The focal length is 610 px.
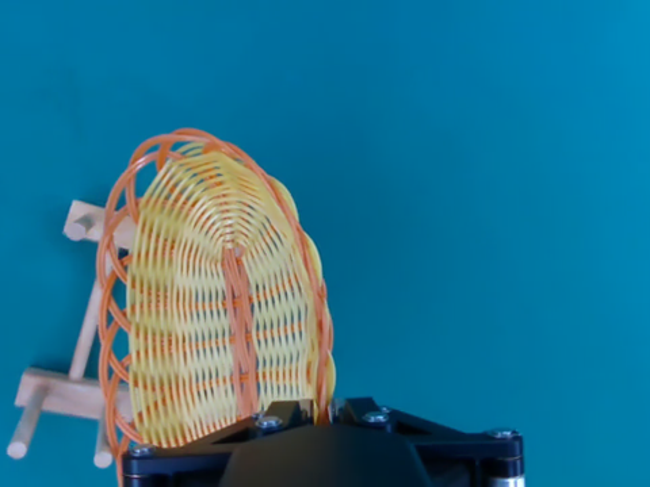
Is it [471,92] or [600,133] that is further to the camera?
[600,133]

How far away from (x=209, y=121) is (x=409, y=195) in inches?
6.48

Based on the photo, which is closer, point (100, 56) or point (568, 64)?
point (100, 56)

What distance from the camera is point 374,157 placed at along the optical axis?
1.552 feet

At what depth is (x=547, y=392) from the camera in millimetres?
536

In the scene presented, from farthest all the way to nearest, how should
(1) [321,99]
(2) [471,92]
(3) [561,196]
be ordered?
1. (3) [561,196]
2. (2) [471,92]
3. (1) [321,99]

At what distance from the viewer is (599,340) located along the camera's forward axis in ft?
1.810

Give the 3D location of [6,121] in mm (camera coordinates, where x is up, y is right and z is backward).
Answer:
(78, -202, -392)

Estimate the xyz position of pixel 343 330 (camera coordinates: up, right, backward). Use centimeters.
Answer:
(-6.8, 1.4, -47.2)

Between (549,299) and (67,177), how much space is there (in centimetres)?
39.7

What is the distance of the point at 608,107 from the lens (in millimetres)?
540

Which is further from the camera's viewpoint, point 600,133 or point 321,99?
point 600,133

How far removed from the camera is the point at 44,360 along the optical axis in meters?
0.406

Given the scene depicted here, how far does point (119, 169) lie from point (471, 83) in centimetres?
28.1

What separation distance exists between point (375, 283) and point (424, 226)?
0.061 metres

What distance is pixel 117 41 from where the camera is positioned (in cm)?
41.0

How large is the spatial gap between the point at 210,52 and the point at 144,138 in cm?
7.6

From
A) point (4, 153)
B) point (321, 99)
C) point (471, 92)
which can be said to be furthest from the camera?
point (471, 92)

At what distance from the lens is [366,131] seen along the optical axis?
1.541 feet

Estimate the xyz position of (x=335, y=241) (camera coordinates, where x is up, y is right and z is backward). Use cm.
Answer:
(0.2, 0.8, -46.6)

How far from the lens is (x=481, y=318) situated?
20.12 inches

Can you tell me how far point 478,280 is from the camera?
50.8cm

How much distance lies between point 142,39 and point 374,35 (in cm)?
16.9
